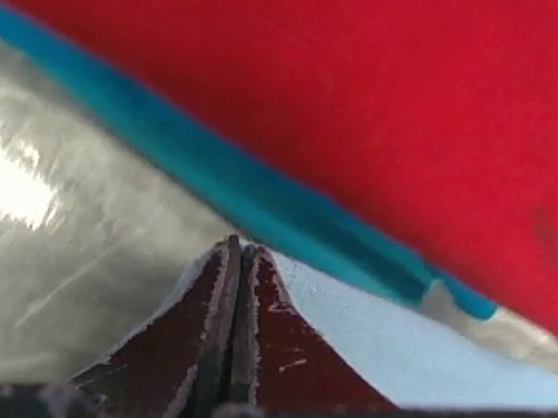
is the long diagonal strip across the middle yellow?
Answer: no, it's teal blue
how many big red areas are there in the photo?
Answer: just one
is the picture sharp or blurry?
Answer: it's pretty soft and blurry, especially away from the gripper.
From the camera, how far is the spot at 354,273, in mm?
Answer: 256
Give me the depth of the spot at 146,271. In mm, please.
Answer: 244
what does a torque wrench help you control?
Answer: how tightly a bolt is turned
